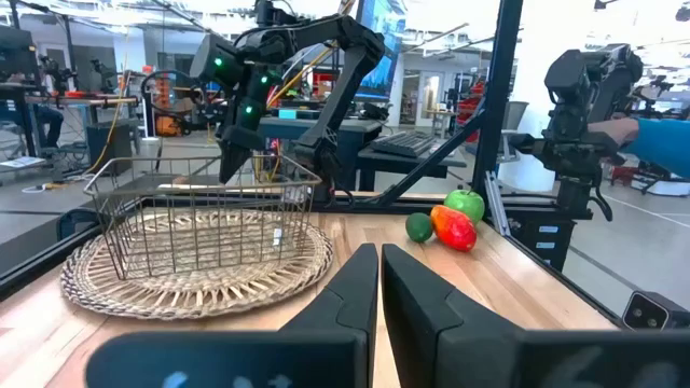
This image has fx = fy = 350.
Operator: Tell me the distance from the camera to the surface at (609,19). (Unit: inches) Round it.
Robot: ~135in.
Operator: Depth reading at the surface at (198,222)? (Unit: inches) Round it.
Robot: ~19in.
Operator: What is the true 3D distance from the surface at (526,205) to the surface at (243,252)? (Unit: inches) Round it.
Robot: ~24in.
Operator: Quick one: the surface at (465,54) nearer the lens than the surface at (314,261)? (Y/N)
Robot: N.
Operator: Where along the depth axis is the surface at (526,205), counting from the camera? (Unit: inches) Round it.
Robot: ~29in.
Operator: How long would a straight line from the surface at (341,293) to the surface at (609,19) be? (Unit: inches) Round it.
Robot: ~182in.
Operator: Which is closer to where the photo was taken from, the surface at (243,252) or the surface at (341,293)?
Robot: The surface at (341,293).
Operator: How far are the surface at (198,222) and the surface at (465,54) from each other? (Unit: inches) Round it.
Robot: ~148in.
